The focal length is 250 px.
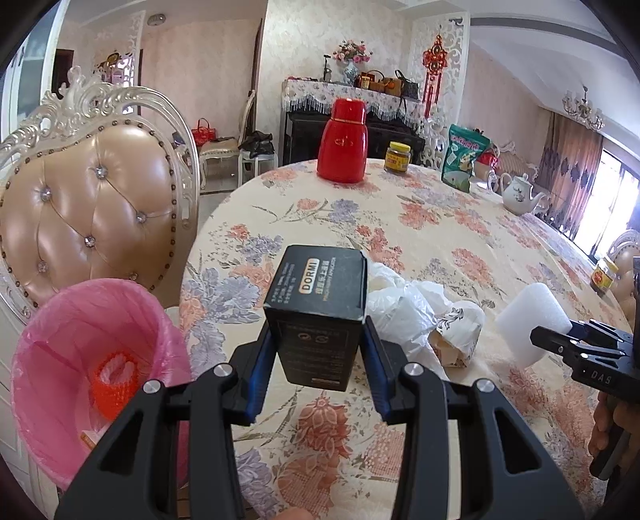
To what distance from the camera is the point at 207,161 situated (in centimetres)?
262.0

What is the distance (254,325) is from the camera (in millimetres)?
248

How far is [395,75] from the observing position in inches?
85.68

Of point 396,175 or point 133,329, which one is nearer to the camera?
point 133,329

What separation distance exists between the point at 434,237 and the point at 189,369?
18.36 inches

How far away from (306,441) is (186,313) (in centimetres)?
18.4

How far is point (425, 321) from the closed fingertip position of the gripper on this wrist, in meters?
0.11

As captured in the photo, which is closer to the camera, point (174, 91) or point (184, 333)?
point (184, 333)

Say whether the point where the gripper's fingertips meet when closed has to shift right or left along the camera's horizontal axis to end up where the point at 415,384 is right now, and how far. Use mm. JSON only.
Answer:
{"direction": "right", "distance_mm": 31}

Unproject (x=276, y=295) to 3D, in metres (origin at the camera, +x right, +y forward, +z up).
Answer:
(-0.016, 0.094, -0.012)

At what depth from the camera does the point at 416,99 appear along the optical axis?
7.251 feet

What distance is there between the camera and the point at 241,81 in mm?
2811

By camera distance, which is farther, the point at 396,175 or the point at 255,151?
the point at 255,151

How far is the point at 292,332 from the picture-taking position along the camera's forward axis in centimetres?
9.8

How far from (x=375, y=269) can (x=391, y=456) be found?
18.2cm

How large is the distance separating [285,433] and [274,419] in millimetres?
15

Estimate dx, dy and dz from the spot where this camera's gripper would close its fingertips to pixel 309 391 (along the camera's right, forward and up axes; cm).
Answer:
(-0.8, 6.5, -7.8)

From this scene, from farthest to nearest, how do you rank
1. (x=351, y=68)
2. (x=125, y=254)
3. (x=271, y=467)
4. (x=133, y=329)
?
(x=351, y=68)
(x=125, y=254)
(x=133, y=329)
(x=271, y=467)

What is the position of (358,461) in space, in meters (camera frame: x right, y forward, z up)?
(0.031, 0.146, -0.155)

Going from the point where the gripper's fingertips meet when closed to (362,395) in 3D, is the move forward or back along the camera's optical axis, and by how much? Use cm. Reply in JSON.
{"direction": "forward", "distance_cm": 6.6}

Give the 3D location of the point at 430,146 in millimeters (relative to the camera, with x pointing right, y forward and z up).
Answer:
(1262, 2368, 1322)

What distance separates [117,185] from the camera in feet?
1.05

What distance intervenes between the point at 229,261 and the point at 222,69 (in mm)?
3879

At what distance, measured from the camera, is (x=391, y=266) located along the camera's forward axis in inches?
14.15

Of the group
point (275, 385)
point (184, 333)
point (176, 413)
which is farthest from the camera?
point (184, 333)

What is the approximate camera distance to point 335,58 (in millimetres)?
1955

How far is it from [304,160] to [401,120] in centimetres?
123.3
